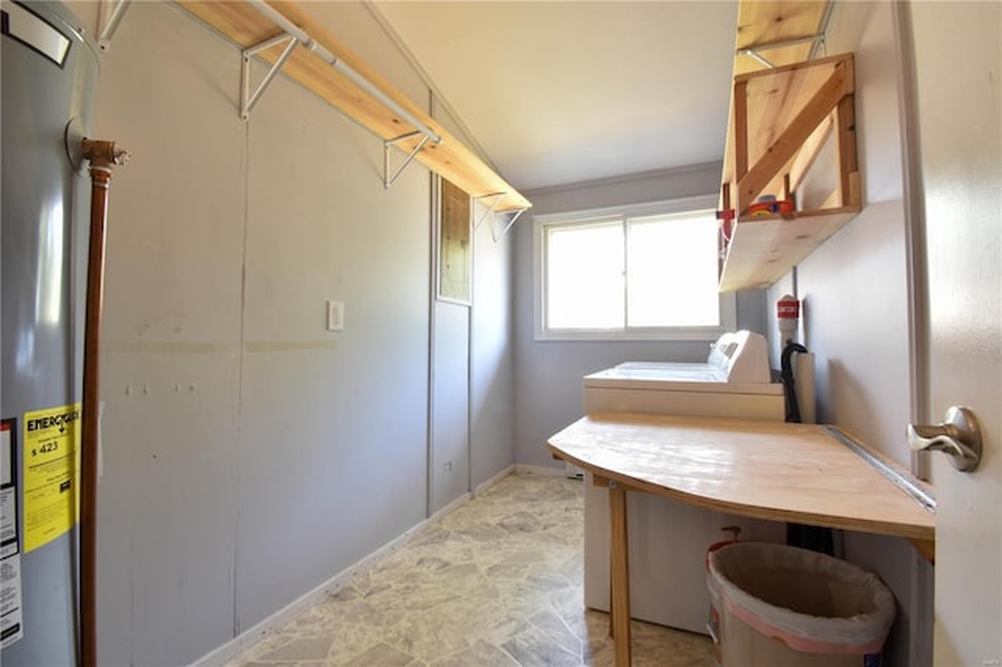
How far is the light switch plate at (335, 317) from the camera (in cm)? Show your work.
Edges: (335, 300), (335, 331)
Real size: about 14.2 cm
Apparent size = 331 - 300 = 31 px
Focal length: about 420 px
Distance from the camera = focal length * real size / apparent size = 420 * 14.2 / 31 = 192.4 cm
